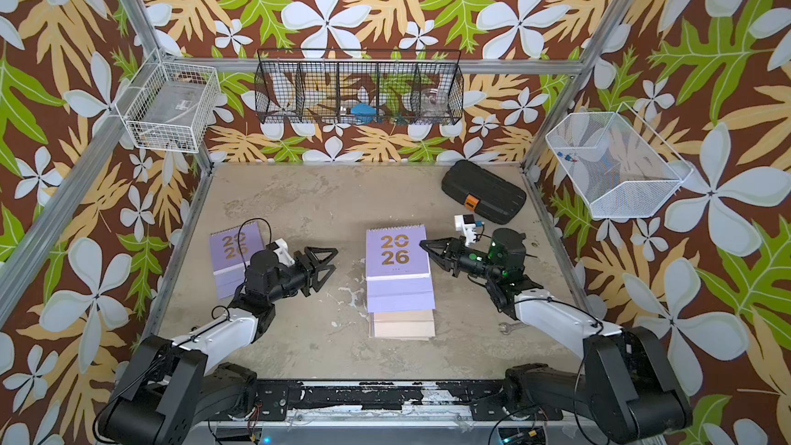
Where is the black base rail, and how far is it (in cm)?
(486, 400), 75.6 cm
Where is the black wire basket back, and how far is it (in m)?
(301, 86), 0.988 m
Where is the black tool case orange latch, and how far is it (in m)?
(495, 198), 1.061 m
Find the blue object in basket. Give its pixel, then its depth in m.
(364, 114), 0.956 m
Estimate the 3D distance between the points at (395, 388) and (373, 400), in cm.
5.8
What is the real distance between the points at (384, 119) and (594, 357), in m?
0.710
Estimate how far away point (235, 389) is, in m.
0.624
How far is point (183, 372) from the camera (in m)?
0.433
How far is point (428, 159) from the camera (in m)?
1.267
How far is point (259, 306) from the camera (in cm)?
66.6
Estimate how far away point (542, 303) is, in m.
0.585
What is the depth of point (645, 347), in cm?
44.2
